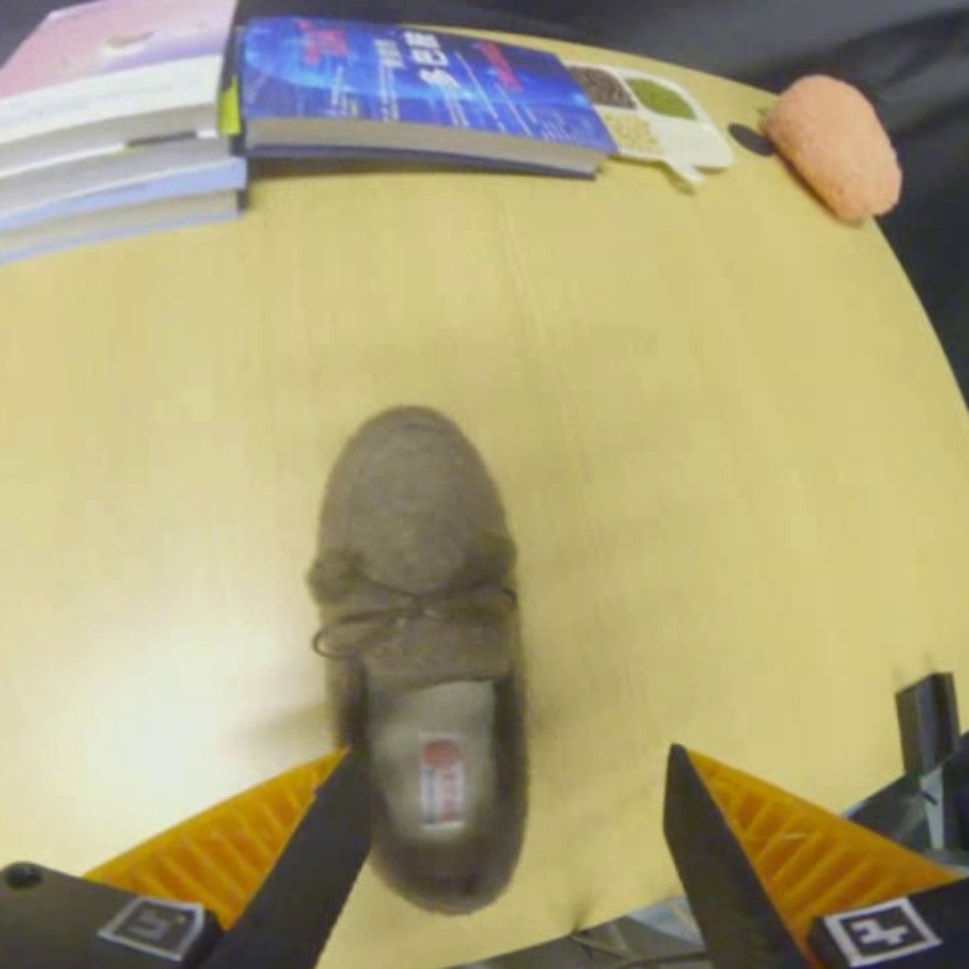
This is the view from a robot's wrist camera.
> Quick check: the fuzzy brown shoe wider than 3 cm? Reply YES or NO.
YES
